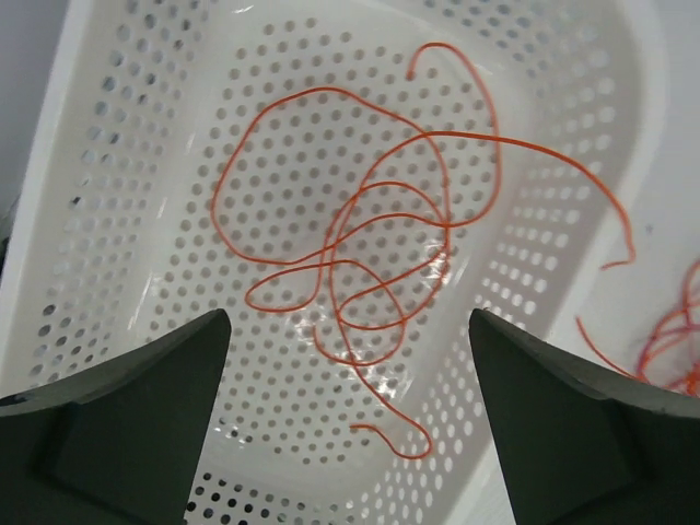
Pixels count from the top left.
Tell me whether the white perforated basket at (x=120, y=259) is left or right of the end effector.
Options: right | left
left
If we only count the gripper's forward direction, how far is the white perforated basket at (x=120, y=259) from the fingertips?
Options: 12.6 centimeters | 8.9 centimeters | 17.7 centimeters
8.9 centimeters
